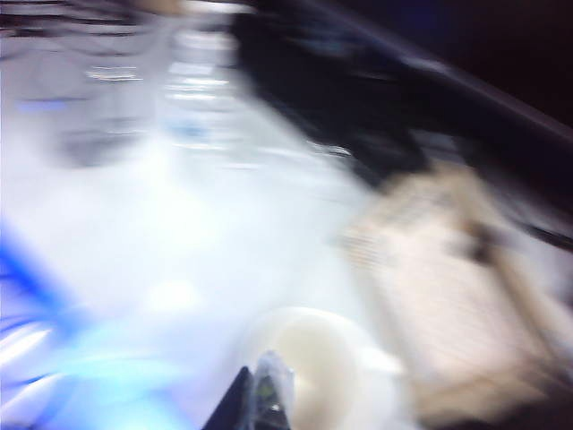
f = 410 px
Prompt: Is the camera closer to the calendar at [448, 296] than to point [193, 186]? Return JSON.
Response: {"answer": true}

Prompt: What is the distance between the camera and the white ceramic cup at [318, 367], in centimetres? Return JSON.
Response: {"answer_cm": 38.8}

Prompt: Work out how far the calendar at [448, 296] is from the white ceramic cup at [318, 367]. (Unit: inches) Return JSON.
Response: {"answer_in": 5.4}

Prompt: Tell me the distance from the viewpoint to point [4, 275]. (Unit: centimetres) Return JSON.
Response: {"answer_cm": 36.5}

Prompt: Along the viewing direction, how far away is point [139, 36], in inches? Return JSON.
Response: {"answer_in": 24.5}

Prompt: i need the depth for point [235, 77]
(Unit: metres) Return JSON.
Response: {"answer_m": 0.609}

